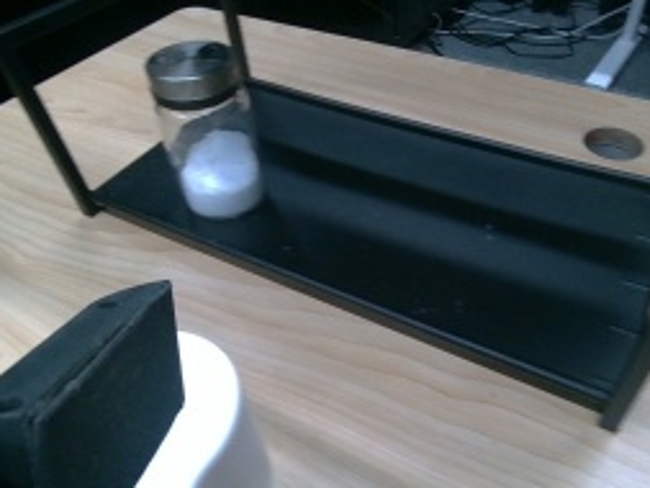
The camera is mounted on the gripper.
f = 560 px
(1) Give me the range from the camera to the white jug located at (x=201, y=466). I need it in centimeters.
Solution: About 15.0 cm
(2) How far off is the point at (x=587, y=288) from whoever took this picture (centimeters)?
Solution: About 32.7 cm
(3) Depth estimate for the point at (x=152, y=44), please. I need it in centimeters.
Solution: About 66.1 cm
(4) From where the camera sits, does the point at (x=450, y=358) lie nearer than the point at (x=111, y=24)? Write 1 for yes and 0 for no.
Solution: 1
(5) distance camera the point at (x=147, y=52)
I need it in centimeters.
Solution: About 64.7 cm
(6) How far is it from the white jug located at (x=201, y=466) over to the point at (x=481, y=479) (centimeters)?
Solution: About 16.8 cm
